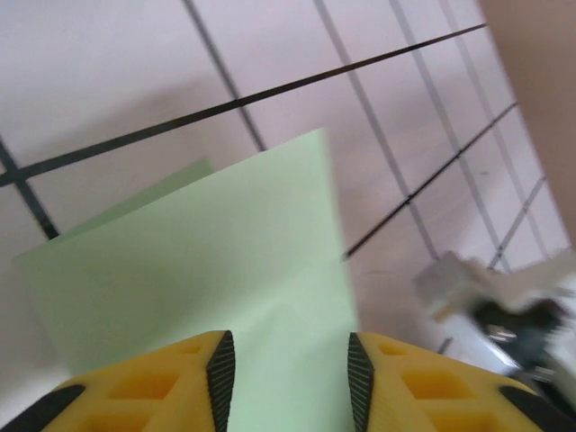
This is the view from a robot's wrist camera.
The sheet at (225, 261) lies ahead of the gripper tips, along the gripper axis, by 2.5 inches.
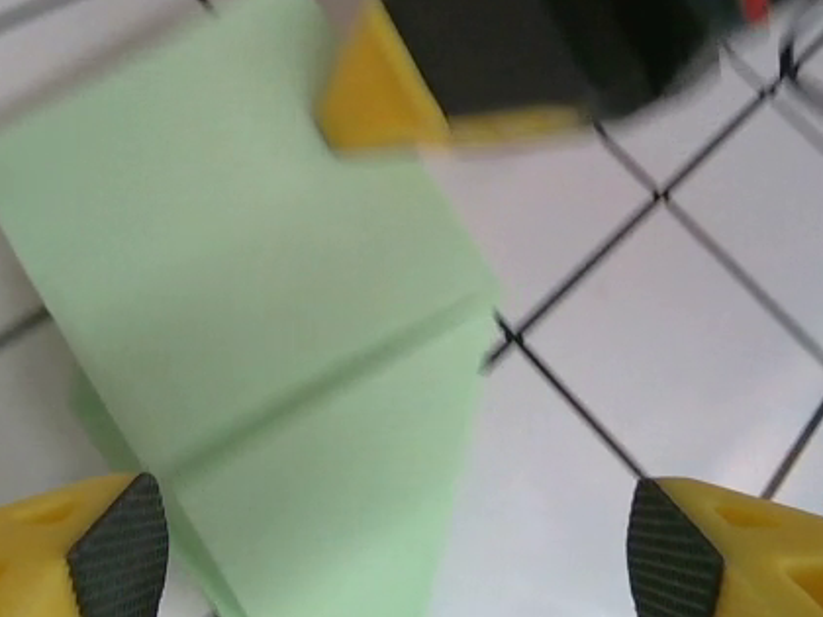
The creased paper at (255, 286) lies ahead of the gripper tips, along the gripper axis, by 4.0 inches.
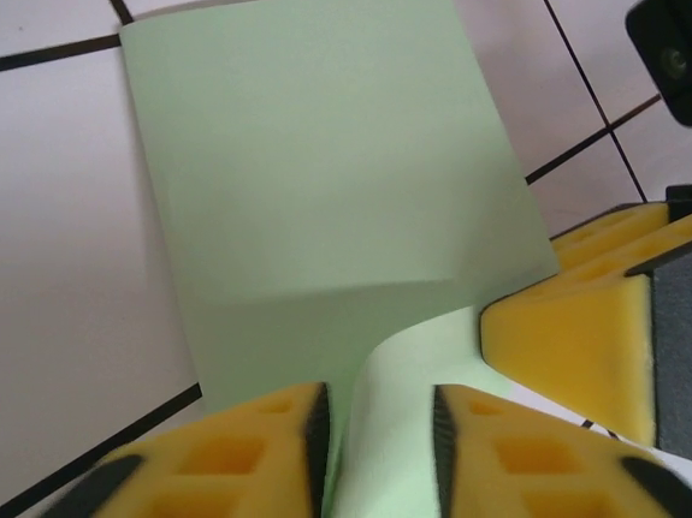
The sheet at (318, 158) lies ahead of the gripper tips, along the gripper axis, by 3.3 inches.
